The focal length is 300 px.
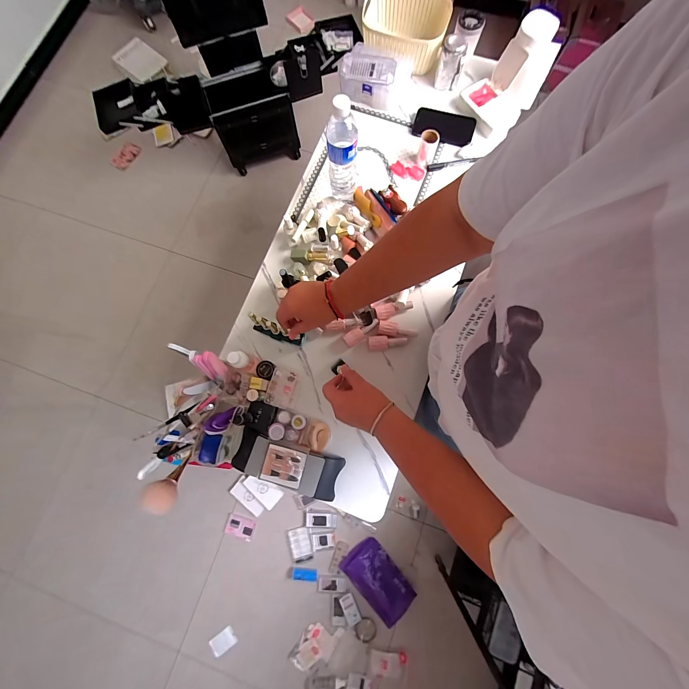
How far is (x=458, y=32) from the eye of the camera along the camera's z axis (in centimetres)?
72.5

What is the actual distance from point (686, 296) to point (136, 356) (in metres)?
1.643

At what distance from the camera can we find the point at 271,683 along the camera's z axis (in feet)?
3.713

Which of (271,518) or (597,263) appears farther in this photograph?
(271,518)

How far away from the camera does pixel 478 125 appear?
2.467 feet

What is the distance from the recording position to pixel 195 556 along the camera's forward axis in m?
1.213

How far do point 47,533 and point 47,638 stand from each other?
1.324ft

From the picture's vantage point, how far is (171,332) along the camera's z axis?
1351mm

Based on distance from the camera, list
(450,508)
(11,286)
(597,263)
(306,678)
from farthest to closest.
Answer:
(11,286), (306,678), (450,508), (597,263)

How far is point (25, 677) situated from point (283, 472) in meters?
1.684

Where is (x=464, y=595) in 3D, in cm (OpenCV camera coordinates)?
(41.6, 86.7, 102.9)

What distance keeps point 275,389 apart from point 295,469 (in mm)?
160

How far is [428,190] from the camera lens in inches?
28.93

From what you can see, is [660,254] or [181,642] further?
[181,642]

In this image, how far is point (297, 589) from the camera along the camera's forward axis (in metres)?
1.217

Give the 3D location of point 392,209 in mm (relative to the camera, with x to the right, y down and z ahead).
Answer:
(113, -320, 704)

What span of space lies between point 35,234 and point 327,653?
7.818ft

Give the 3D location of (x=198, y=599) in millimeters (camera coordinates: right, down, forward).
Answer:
(-583, 1017, 1188)

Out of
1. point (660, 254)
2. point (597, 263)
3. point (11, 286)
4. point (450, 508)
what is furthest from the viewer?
point (11, 286)

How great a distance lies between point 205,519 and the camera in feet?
4.052

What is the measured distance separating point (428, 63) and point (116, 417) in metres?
2.207

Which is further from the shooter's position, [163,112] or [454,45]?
[163,112]

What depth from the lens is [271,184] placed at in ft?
5.491
